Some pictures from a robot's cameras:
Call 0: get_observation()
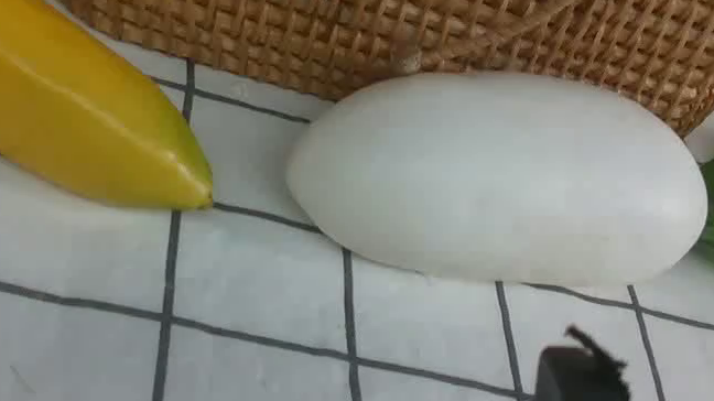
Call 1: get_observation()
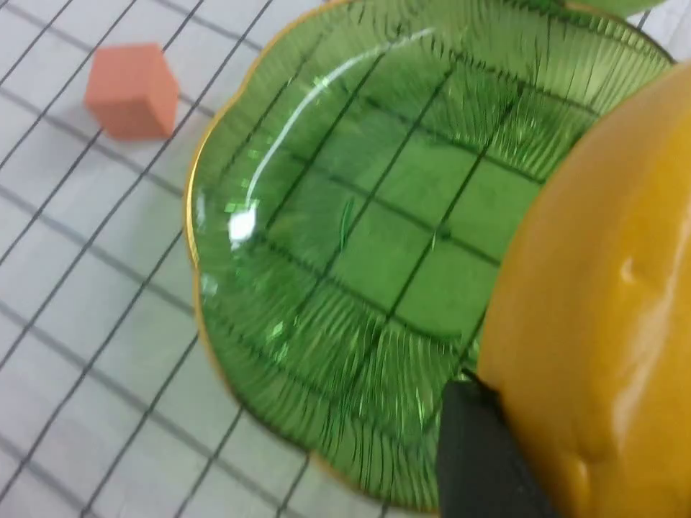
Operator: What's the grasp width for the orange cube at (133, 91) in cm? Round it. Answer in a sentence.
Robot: The real width of the orange cube at (133, 91) is roughly 5 centimeters.
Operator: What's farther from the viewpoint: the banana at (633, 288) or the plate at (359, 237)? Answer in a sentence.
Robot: Comparing the plate at (359, 237) and the banana at (633, 288), the more distant object is the plate.
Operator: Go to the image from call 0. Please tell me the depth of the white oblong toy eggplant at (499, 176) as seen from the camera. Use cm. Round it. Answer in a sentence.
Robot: The z-distance from the camera to the white oblong toy eggplant at (499, 176) is 26 centimeters.
